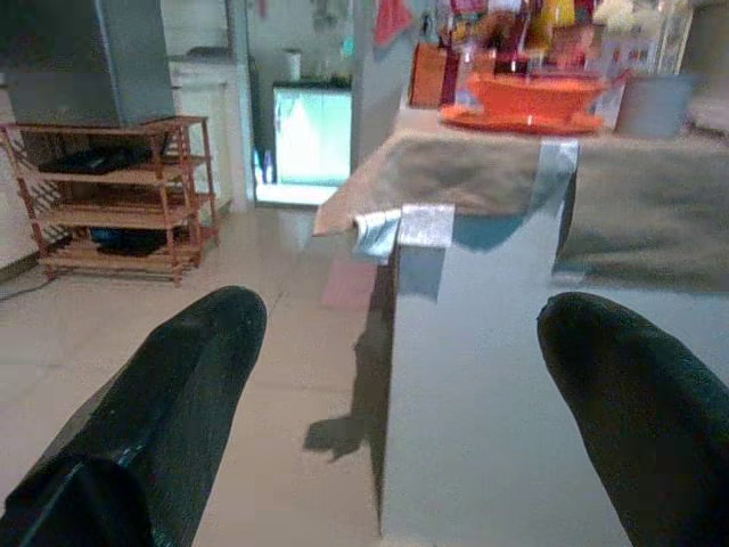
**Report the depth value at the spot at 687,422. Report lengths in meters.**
0.06

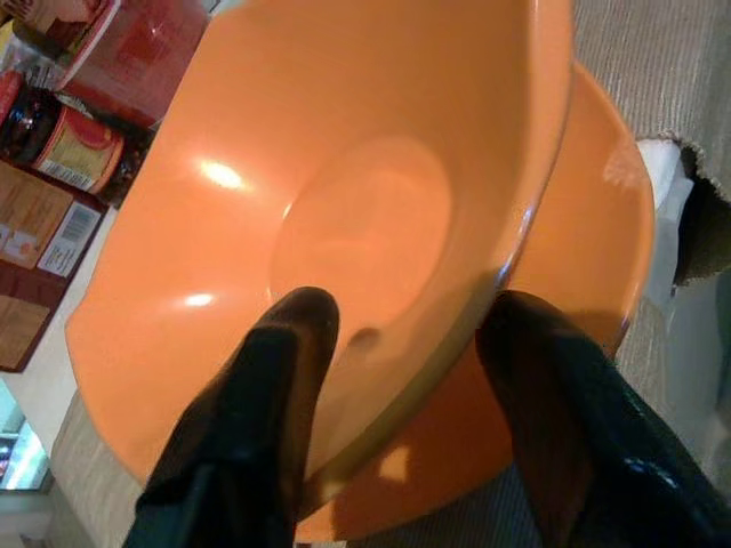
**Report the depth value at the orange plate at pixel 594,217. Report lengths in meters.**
0.12

